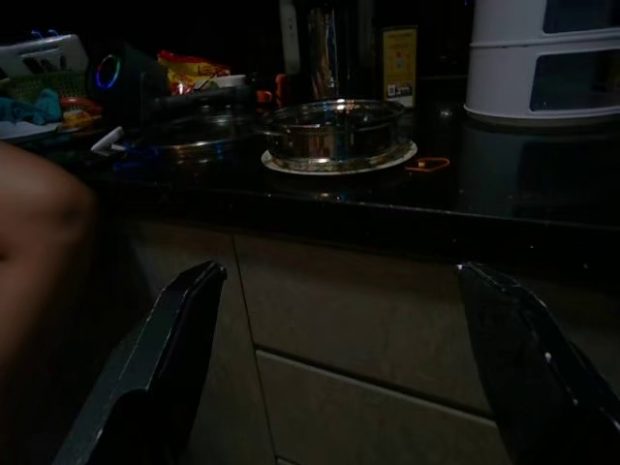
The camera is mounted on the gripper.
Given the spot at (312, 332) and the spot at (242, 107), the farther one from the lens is the spot at (242, 107).
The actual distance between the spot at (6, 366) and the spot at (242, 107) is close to fifty-three centimetres.
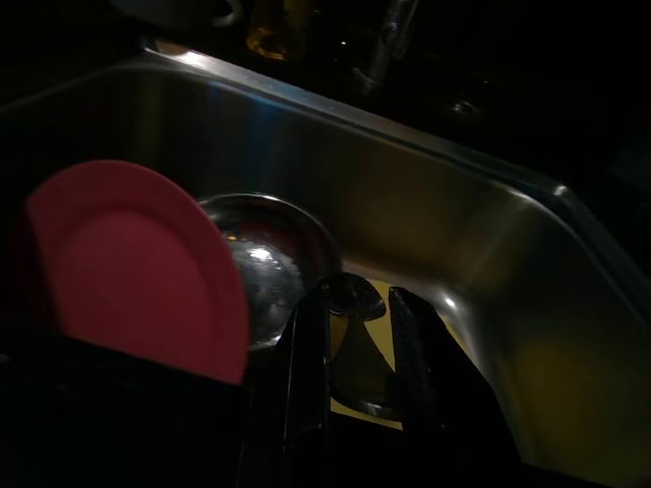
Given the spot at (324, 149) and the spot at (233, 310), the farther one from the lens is the spot at (324, 149).
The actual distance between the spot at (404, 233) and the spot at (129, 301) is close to thirty-three centimetres.
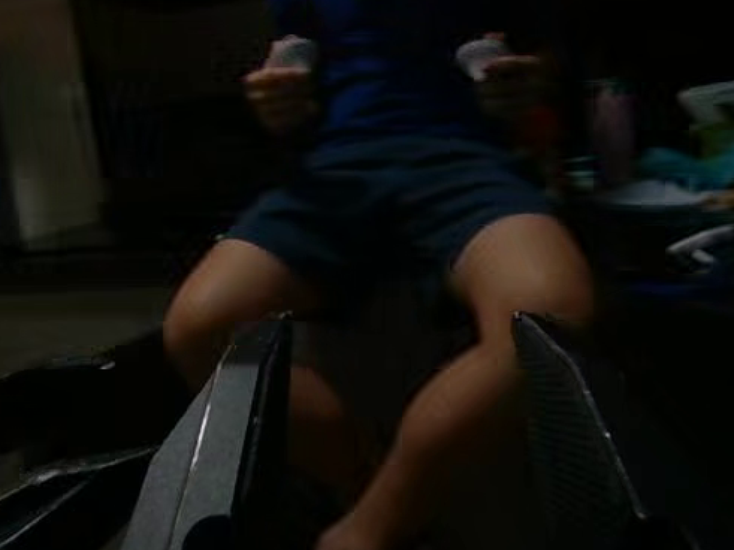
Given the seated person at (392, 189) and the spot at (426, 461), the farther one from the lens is the seated person at (392, 189).
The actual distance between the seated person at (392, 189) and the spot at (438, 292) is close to sixteen centimetres.
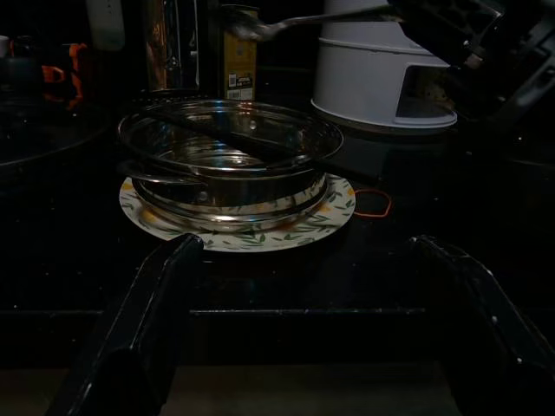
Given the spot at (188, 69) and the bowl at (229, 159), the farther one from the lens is the spot at (188, 69).
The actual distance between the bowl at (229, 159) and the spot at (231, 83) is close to thirty-one centimetres.
